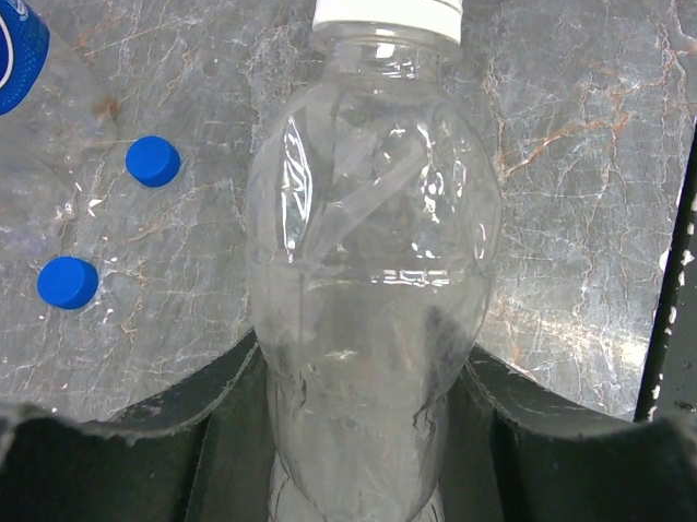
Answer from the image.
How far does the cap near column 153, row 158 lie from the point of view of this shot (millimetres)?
285
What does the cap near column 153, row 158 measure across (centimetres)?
3.1
